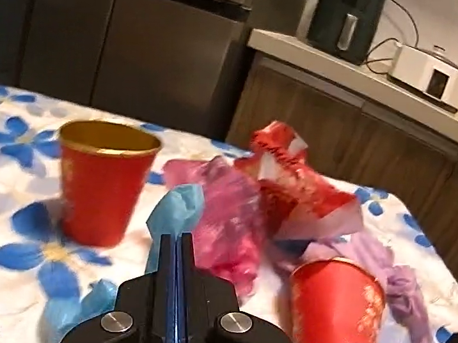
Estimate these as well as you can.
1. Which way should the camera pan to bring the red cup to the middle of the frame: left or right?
left
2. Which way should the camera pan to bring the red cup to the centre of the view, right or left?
left
